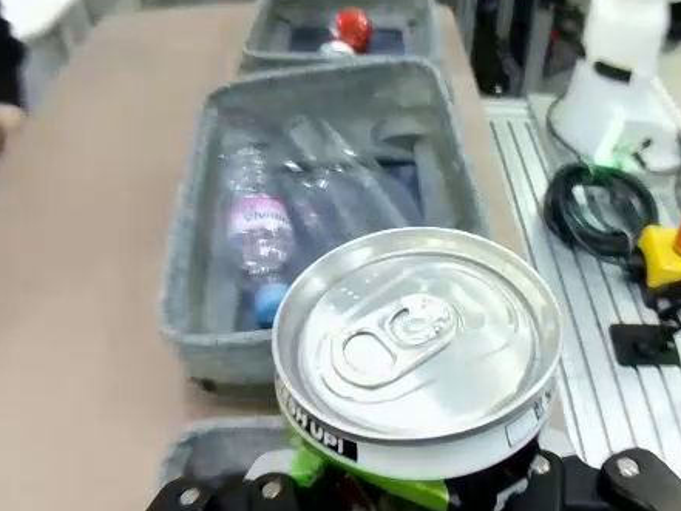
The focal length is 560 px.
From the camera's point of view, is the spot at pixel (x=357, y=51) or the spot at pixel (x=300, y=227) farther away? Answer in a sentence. When the spot at pixel (x=300, y=227) and the spot at pixel (x=357, y=51) are compared by camera distance, the farther is the spot at pixel (x=357, y=51).
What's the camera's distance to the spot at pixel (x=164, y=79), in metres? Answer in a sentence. Seen from the camera, the spot at pixel (x=164, y=79) lies at a depth of 0.702 meters.
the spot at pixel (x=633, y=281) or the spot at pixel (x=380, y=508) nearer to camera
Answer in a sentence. Of the spot at pixel (x=633, y=281) and the spot at pixel (x=380, y=508), the one in front from the camera's view is the spot at pixel (x=380, y=508).
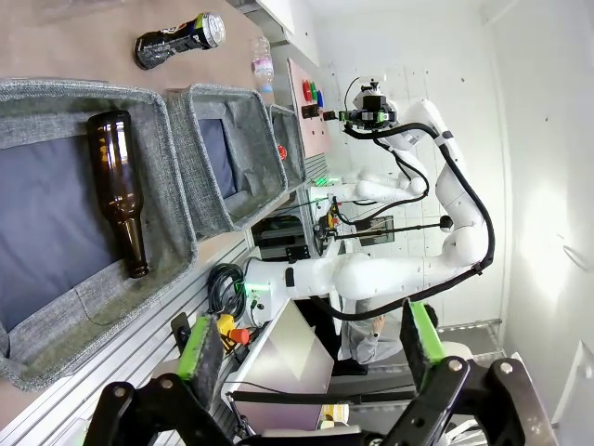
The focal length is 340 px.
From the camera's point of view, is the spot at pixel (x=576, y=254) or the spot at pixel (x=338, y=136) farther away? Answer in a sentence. When the spot at pixel (x=338, y=136) and the spot at pixel (x=576, y=254) are compared by camera distance, the farther is the spot at pixel (x=338, y=136).
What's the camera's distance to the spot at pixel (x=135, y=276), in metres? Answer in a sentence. Seen from the camera, the spot at pixel (x=135, y=276) lies at a depth of 0.373 meters.
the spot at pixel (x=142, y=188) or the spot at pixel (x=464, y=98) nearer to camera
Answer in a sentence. Of the spot at pixel (x=142, y=188) and the spot at pixel (x=464, y=98), the one in front from the camera's view is the spot at pixel (x=142, y=188).
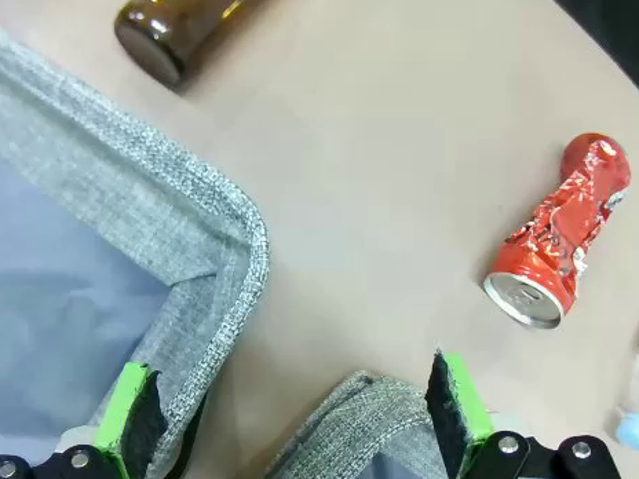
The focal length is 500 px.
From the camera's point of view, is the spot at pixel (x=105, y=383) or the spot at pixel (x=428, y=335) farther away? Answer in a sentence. When the spot at pixel (x=428, y=335) and the spot at pixel (x=105, y=383) are compared by camera distance, the farther is the spot at pixel (x=428, y=335).
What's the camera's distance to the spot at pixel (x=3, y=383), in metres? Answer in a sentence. Seen from the camera, the spot at pixel (x=3, y=383) lies at a depth of 0.217 meters.
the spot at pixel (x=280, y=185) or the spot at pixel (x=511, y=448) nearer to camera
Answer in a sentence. Of the spot at pixel (x=280, y=185) and the spot at pixel (x=511, y=448), the one in front from the camera's view is the spot at pixel (x=511, y=448).
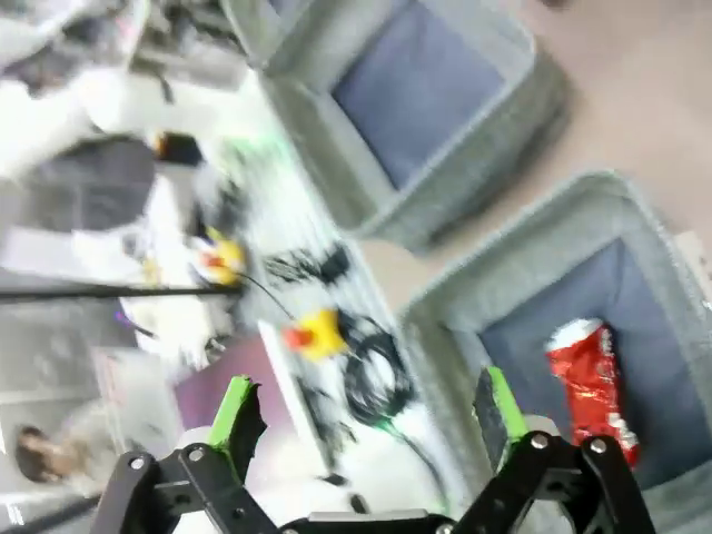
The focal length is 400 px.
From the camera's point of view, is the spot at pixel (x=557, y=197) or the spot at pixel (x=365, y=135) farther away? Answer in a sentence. When the spot at pixel (x=365, y=135) and the spot at pixel (x=557, y=197) are compared by camera distance, the farther is the spot at pixel (x=365, y=135).
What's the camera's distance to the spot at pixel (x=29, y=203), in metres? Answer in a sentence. Seen from the camera, the spot at pixel (x=29, y=203) lies at a depth of 2.702 meters.
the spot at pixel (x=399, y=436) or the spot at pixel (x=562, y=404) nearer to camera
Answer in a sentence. Of the spot at pixel (x=399, y=436) and the spot at pixel (x=562, y=404), the one in front from the camera's view is the spot at pixel (x=562, y=404).
